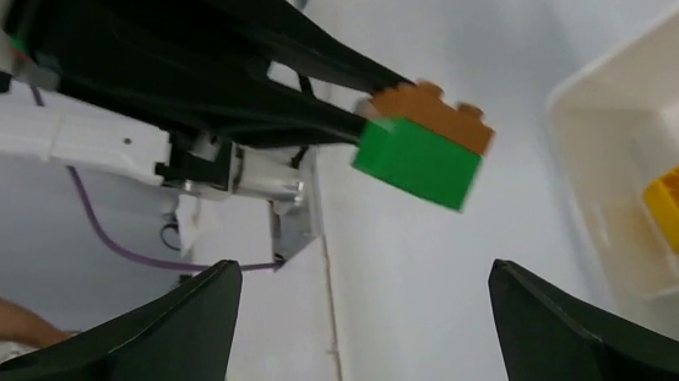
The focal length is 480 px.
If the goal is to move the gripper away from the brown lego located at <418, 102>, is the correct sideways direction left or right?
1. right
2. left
2.

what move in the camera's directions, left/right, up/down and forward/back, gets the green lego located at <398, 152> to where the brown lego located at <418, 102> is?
right by 0.6cm, up by 1.5cm, back by 0.0cm

